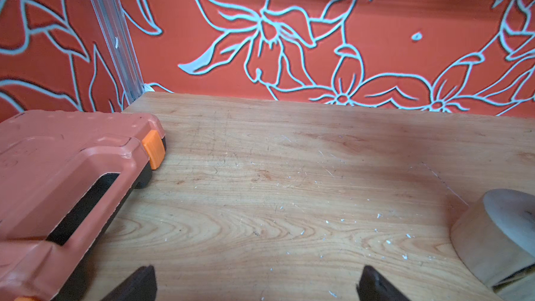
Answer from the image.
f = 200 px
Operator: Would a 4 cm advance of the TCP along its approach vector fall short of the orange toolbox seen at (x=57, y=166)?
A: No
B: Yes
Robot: B: Yes
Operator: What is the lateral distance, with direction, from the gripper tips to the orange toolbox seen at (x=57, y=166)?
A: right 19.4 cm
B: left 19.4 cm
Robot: B: left 19.4 cm
